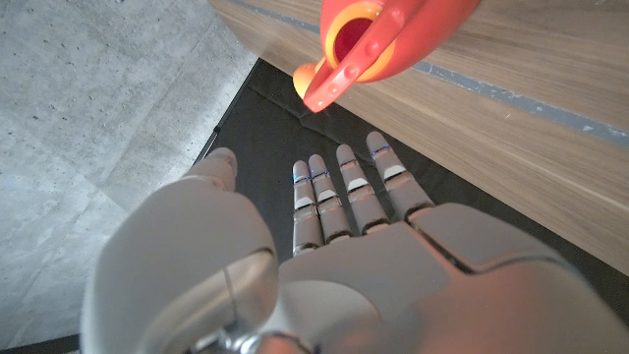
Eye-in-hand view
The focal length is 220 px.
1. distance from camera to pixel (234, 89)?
96.3 centimeters.
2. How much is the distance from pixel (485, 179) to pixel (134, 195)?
117.3 centimeters.
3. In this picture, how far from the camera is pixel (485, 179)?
40.0 centimeters.
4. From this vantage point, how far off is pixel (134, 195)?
91.3 centimeters.
